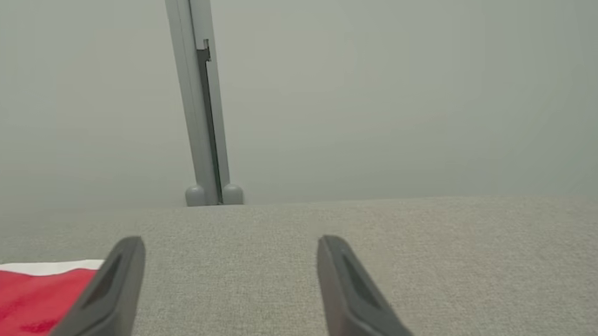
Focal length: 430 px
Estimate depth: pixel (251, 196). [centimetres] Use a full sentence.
The camera is separated from pixel (251, 196) by 82.2 centimetres.

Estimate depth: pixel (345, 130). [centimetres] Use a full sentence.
The camera is separated from pixel (345, 130) by 77.4 centimetres.

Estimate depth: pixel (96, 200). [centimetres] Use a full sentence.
The camera is separated from pixel (96, 200) by 80.8 centimetres.

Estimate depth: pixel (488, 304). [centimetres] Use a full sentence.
The camera is separated from pixel (488, 304) by 32.5 centimetres.

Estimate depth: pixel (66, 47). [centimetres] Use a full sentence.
The camera is separated from pixel (66, 47) by 69.0 centimetres.

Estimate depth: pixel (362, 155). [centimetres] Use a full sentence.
The camera is separated from pixel (362, 155) by 79.3 centimetres.

